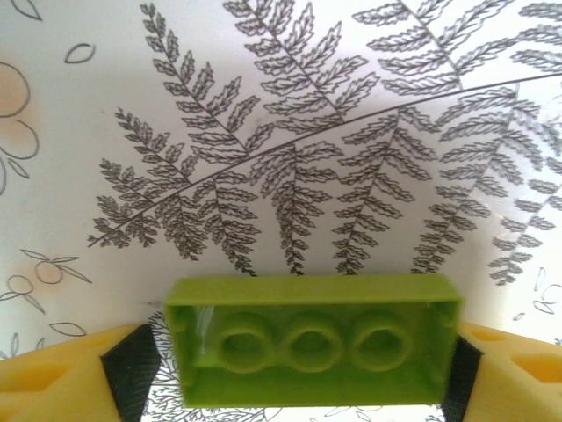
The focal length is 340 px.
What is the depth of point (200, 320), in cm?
8.4
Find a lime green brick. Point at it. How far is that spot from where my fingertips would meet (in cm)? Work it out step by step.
Where the fingertips would meet: pixel (290, 336), depth ≈ 9.4 cm
Lime green brick: pixel (332, 340), depth ≈ 8.0 cm
Forward = object depth - fingertip depth = 8.0 - 9.4 = -1.4 cm
Right of the fingertips ≈ 0.9 cm
Down from the fingertips ≈ -0.4 cm
Total distance = √(forward² + right² + down²) = √((-1.4)² + 0.9² + (-0.4)²) = 1.7 cm
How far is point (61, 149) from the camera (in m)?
0.075
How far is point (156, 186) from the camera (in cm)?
7.8
